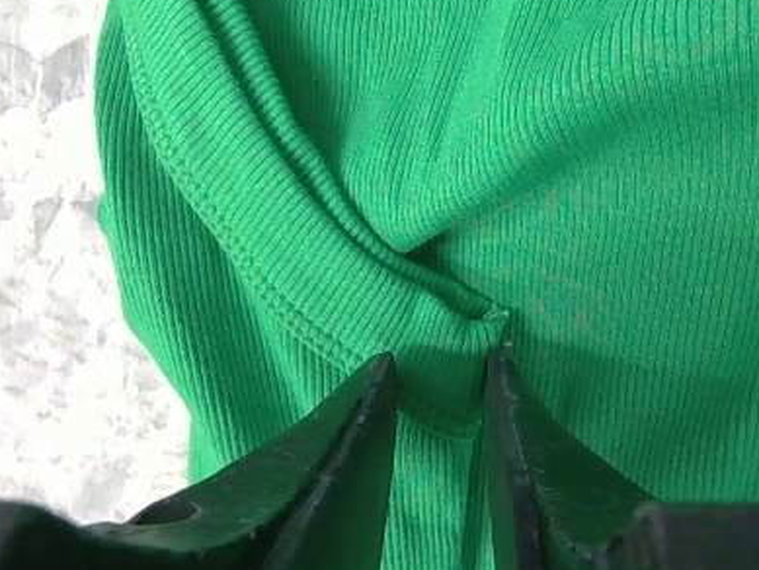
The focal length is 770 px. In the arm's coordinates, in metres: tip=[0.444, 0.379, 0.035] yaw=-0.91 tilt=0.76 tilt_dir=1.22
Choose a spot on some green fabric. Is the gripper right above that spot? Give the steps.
Green fabric: pixel (707, 110)
Spot straight below the gripper: (438, 374)
Offset right in the image ~ 0.048 m
Offset up in the image ~ 0.051 m
Image right, in the arm's axes = (cos(yaw), sin(yaw)) = (cos(-0.91), sin(-0.91)) = (0.614, -0.790)
Image up, in the arm's axes = (-sin(yaw), cos(yaw)) = (0.790, 0.614)
Move = offset right * image right + offset up * image up = 0.048 * (0.614, -0.790) + 0.051 * (0.790, 0.614) = (0.070, -0.007) m
Target = tip + move = (0.444, 0.379) + (0.070, -0.007) = (0.514, 0.372) m
Length of the move = sqrt(0.070**2 + (-0.007)**2) = 0.070 m
Lined up (within 0.02 m)? 0.070 >= 0.02, so no
